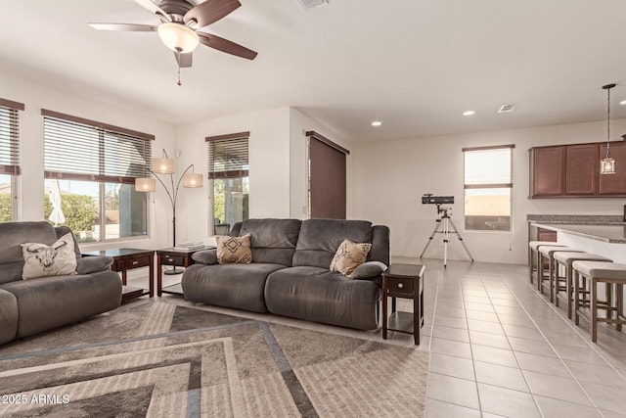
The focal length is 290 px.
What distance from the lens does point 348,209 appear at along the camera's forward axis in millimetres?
7066

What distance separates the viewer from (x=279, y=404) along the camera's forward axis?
1.68m

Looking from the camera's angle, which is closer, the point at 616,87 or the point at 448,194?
the point at 616,87

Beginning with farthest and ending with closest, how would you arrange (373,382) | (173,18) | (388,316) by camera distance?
(388,316), (173,18), (373,382)

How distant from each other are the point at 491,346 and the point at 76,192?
5.35 metres

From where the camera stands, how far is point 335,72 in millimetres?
3414

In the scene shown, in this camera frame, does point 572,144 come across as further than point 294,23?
Yes

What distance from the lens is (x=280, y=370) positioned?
2027 mm

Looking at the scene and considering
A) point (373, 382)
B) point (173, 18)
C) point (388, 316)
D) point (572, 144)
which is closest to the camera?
point (373, 382)

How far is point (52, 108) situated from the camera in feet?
12.5

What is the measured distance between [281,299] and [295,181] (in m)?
2.22

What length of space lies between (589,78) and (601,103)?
1296mm

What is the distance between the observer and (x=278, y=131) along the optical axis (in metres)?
4.62

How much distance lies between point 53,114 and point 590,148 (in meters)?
8.48

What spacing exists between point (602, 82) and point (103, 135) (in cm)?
690

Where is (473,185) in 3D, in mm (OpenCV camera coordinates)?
(3465, -506, 6250)

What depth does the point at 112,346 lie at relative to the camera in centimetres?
240

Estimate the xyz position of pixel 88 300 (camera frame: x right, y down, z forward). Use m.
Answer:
(-2.21, 0.90, 2.86)

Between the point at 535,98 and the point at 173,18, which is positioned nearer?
the point at 173,18

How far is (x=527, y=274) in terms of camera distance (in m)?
4.94

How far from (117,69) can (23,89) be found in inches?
51.4

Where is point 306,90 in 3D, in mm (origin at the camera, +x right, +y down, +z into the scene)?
(-86, -1607, 3941)

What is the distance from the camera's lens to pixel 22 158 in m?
3.54
